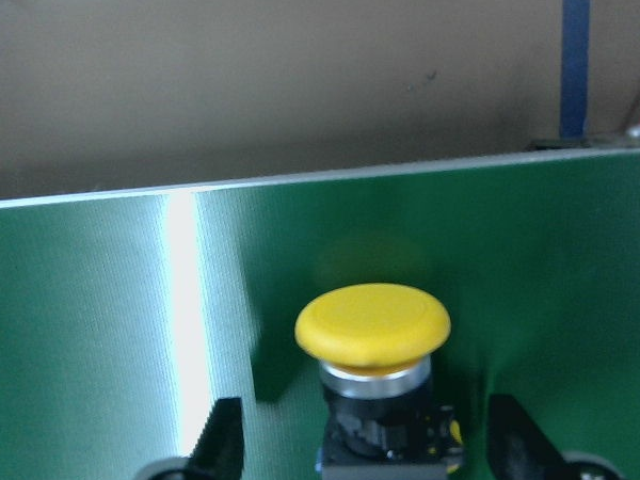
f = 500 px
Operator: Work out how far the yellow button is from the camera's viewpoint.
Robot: Around 13.0 centimeters.
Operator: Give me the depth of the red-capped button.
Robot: Can't see any red-capped button.
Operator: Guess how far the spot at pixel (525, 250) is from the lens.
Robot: Around 14.2 centimeters.
